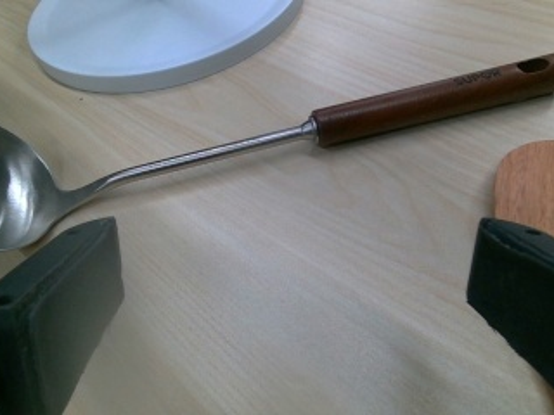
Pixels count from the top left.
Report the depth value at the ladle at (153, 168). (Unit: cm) 17.5 cm.
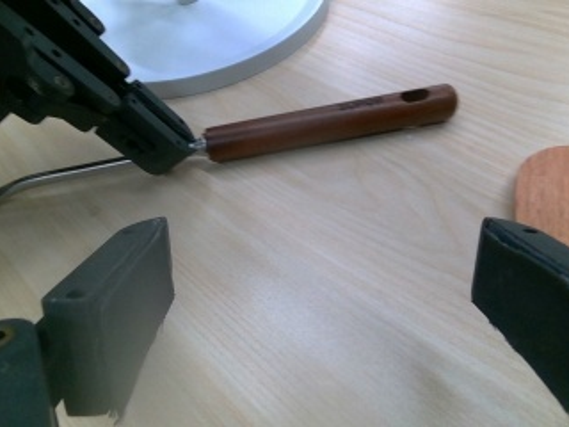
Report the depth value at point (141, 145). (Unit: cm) 17.6 cm.
